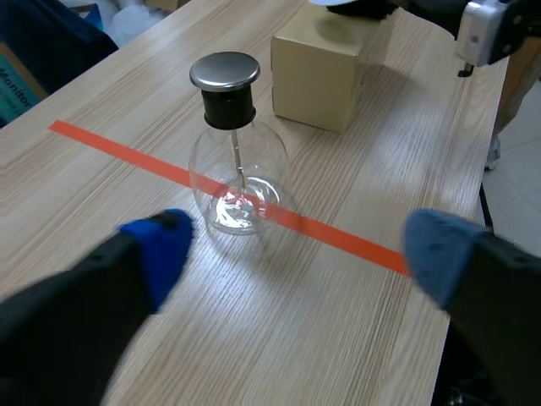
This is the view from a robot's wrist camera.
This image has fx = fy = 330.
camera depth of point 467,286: 9 cm
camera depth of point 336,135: 41 cm
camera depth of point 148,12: 202 cm
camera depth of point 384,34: 41 cm
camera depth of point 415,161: 37 cm
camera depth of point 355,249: 31 cm
